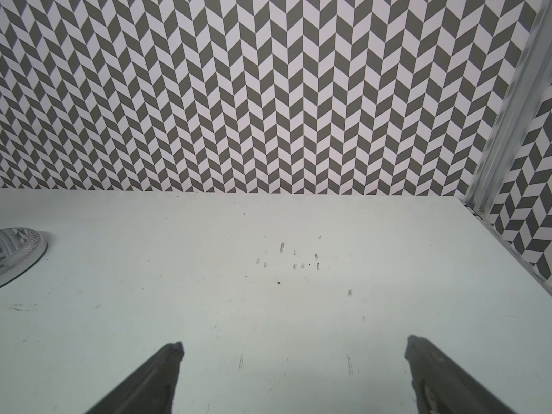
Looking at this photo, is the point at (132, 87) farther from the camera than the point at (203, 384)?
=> yes
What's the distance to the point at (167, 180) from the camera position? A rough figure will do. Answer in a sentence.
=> The point at (167, 180) sits about 513 mm away.
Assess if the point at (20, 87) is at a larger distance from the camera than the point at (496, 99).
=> yes
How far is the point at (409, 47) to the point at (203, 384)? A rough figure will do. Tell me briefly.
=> 490 mm or so.
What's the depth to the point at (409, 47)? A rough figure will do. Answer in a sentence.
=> It's about 367 mm away.
